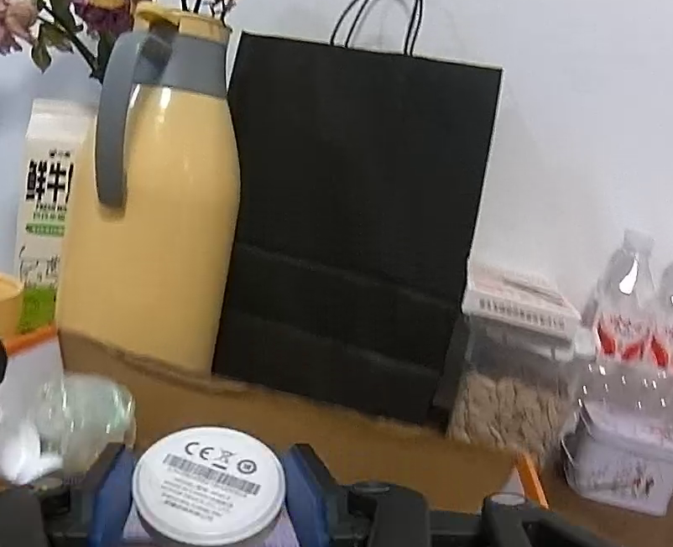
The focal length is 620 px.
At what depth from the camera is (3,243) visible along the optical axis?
2.550 ft

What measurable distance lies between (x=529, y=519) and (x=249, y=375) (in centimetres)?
50.7

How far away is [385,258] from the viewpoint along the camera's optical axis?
1.767 ft

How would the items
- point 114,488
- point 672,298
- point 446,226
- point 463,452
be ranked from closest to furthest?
point 114,488
point 463,452
point 446,226
point 672,298

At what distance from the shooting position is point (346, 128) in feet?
1.786

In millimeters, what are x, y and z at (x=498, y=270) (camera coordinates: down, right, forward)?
(-4, 160, 600)

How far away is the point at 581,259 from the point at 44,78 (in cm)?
68.5

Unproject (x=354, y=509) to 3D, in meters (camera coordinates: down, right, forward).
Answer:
(0.040, 0.004, 0.102)

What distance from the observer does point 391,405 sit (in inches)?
21.28

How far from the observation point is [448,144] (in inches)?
20.13

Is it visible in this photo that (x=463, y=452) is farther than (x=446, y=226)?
No

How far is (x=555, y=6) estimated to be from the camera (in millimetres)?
577

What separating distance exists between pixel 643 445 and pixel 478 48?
40.6 centimetres

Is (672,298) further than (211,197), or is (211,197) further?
(672,298)

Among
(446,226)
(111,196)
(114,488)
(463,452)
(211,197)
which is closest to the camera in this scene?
(114,488)

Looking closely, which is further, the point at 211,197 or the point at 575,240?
the point at 575,240

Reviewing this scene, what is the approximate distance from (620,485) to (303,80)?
455 mm

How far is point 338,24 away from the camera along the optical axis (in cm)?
63.0

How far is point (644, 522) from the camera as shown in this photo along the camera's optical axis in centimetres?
46.1

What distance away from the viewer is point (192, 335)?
18.73 inches

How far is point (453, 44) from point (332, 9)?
0.134m

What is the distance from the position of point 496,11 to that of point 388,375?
382 mm

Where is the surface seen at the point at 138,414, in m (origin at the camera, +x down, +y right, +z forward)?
(0.095, -0.131, 0.398)
